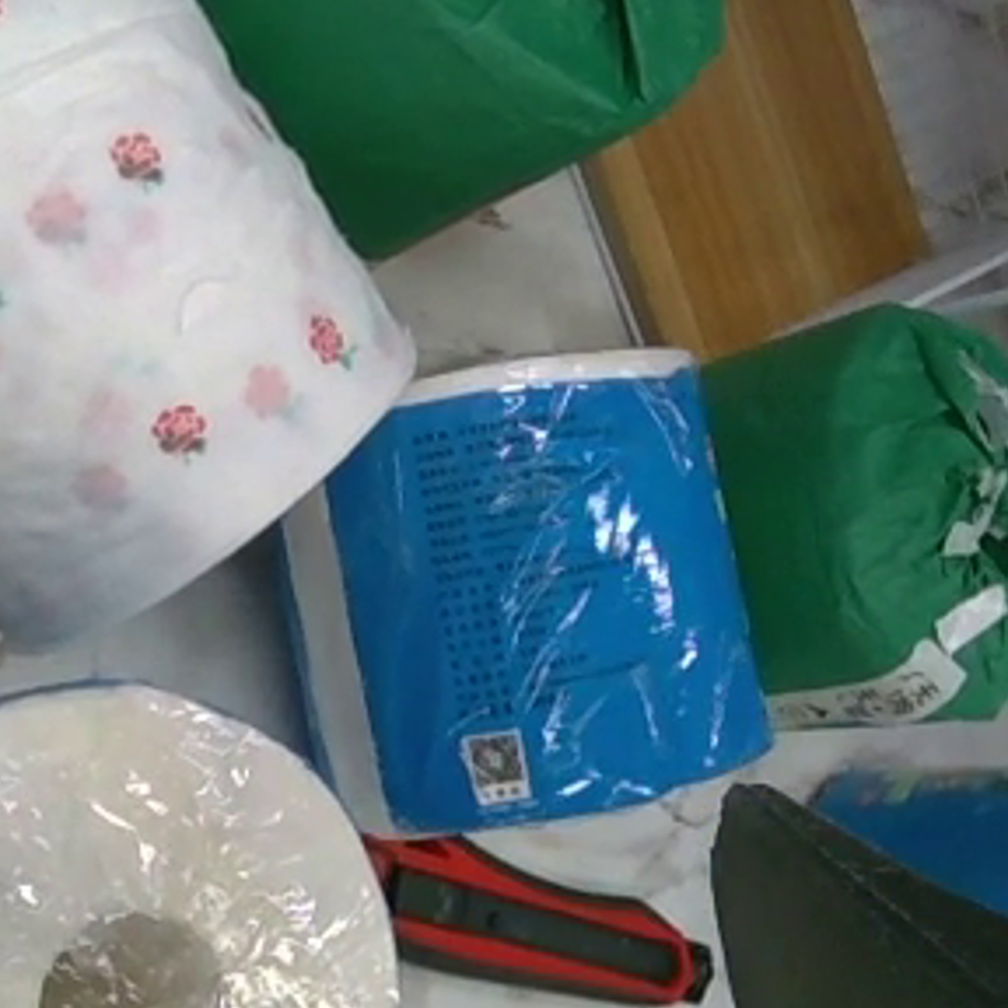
### Seen from the camera, does reaching the green-wrapped paper towel roll near (904, 516) from its left put the hand between the blue roll near (516, 610) and the green-wrapped paper towel roll near (904, 516)?
yes

### To widen the gap between the blue roll near (516, 610) and the green-wrapped paper towel roll near (904, 516) by nudging only the green-wrapped paper towel roll near (904, 516), which side of the green-wrapped paper towel roll near (904, 516) do you touch, left or right, in the camera's view?
left

